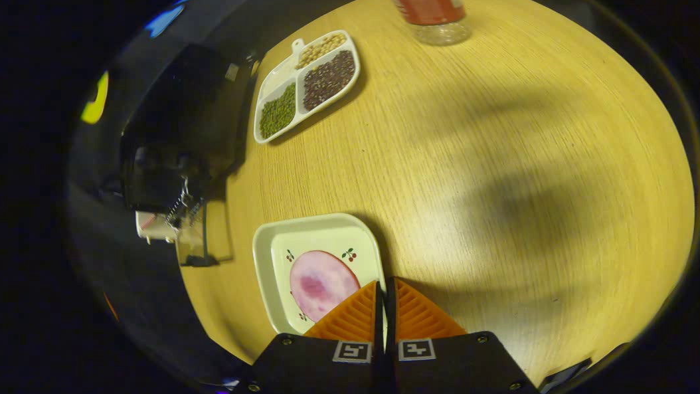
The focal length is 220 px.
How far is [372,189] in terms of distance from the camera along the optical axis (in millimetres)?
158

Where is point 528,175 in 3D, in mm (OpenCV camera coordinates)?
(110, -16, 98)

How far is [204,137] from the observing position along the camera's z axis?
224 millimetres

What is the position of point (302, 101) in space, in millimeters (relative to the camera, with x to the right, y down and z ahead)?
(-53, -113, 200)

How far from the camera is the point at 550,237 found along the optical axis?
0.085 meters

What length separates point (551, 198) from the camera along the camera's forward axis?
0.285 feet

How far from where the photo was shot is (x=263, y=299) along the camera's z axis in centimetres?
19.7

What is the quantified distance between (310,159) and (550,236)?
0.684 ft

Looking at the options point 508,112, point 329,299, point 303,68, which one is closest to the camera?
point 508,112

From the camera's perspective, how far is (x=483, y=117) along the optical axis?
0.382 ft

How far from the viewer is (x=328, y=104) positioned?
0.176 m

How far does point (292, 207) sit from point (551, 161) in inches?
8.73

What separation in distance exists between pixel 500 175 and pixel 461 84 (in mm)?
86

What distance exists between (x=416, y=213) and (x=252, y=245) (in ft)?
0.688

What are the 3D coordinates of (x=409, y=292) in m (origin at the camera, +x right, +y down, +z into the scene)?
(0.035, 0.067, 0.116)

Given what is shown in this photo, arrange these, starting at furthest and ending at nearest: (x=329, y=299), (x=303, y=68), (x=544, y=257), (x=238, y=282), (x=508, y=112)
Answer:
(x=238, y=282) > (x=303, y=68) > (x=329, y=299) > (x=508, y=112) > (x=544, y=257)

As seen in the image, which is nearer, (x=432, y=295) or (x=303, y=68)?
(x=432, y=295)

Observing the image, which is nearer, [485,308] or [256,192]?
[485,308]

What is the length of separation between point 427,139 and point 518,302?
146 millimetres

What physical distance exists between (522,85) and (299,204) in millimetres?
226

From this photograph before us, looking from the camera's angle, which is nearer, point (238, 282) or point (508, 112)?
point (508, 112)

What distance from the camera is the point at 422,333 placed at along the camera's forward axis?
0.246 feet

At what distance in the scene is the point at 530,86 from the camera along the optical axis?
0.093 meters
